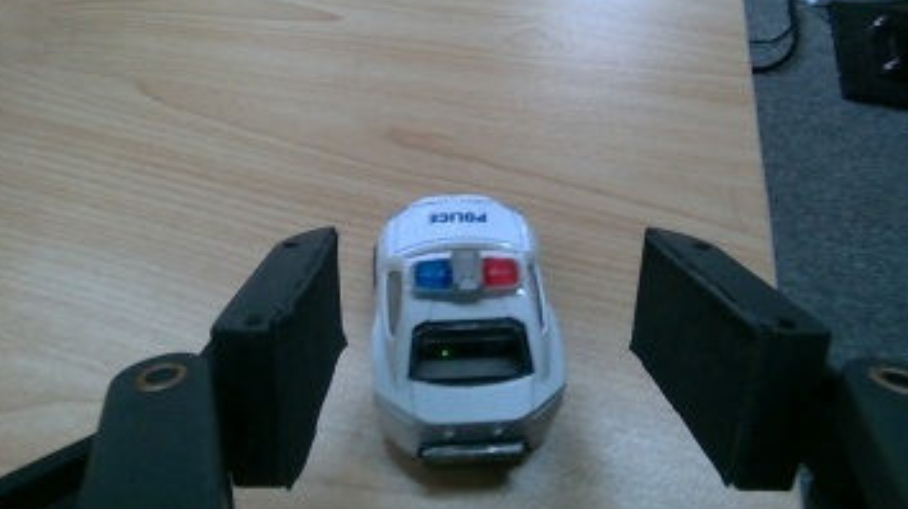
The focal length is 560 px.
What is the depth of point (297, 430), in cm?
7.7
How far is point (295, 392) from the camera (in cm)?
7.6
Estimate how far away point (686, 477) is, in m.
0.123
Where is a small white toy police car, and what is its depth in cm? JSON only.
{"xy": [466, 341], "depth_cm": 10.9}
